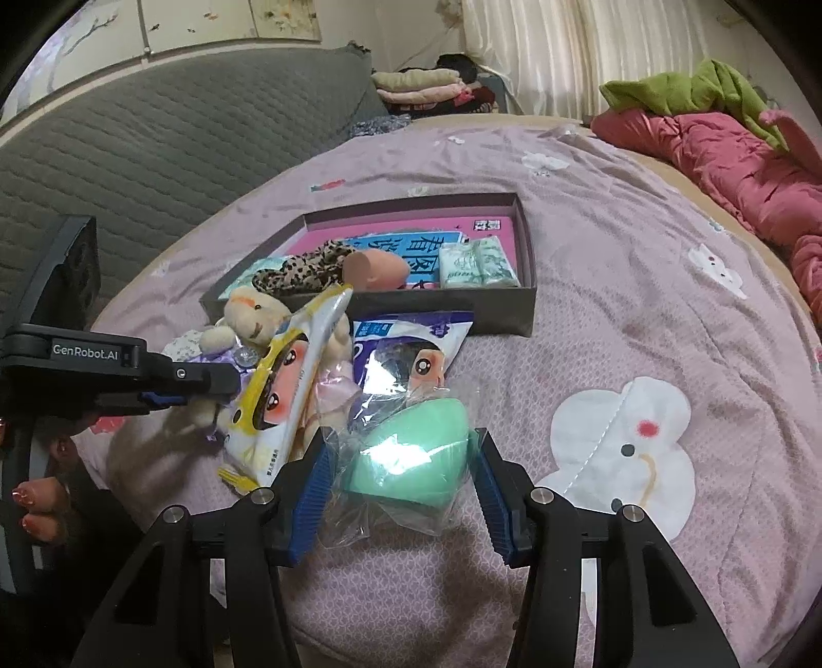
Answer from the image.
> If the camera had to face the grey padded headboard located at [221, 131] squarely, which way would it rotate, right or left?
Left.
> Is it false that the grey padded headboard located at [221, 131] sits right of the photo's centre?
Yes.
